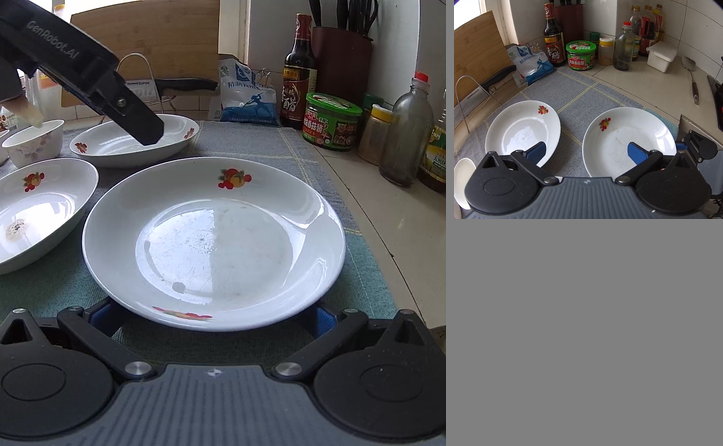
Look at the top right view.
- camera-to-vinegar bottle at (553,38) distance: 0.354 meters
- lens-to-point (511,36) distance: 0.358 meters
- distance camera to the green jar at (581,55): 0.371 meters
